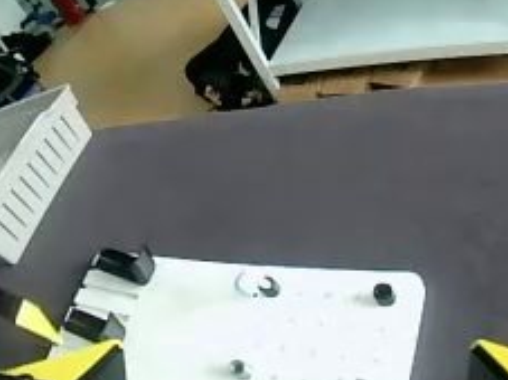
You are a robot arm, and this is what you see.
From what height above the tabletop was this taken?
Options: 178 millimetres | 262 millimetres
262 millimetres
